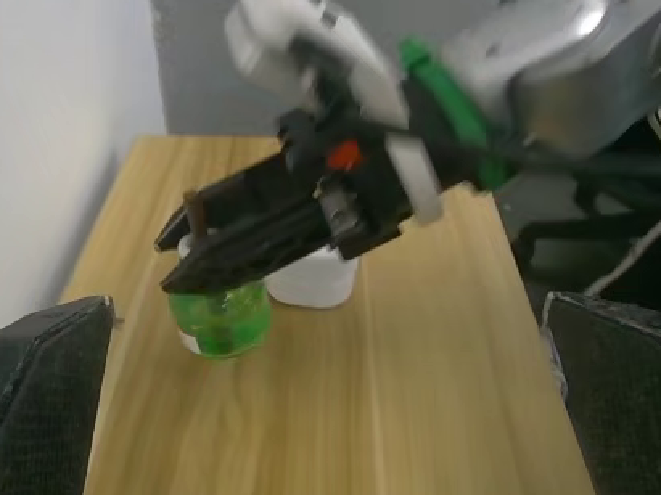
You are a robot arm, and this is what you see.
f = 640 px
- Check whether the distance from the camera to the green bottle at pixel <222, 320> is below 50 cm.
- Yep
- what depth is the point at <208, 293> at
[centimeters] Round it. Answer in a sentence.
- The point at <208, 293> appears at a camera distance of 28 cm.
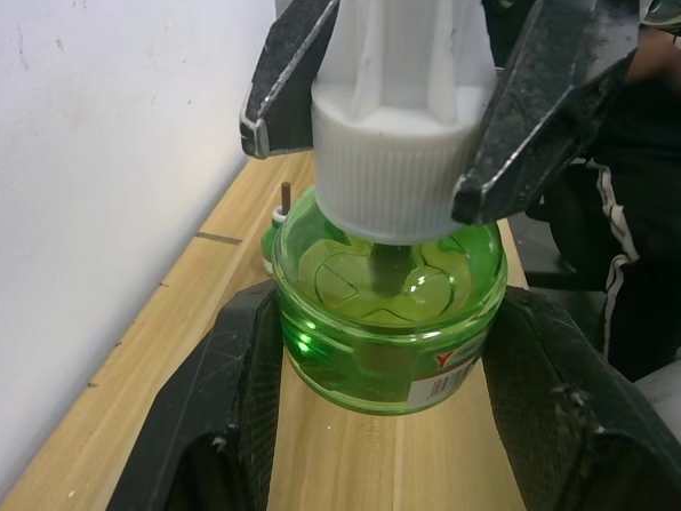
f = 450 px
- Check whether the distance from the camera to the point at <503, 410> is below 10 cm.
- Yep
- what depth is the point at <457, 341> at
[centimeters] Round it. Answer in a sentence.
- The point at <457, 341> appears at a camera distance of 7 cm.
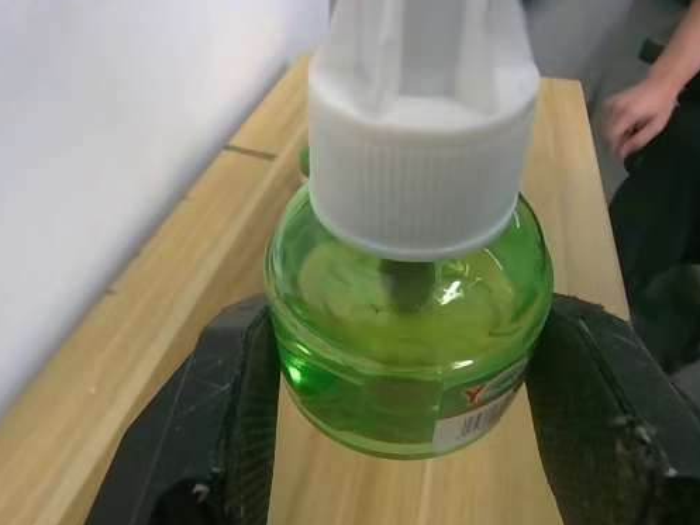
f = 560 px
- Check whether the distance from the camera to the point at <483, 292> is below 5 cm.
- Nope
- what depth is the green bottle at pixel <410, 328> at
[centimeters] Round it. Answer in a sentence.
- The green bottle at pixel <410, 328> appears at a camera distance of 7 cm.
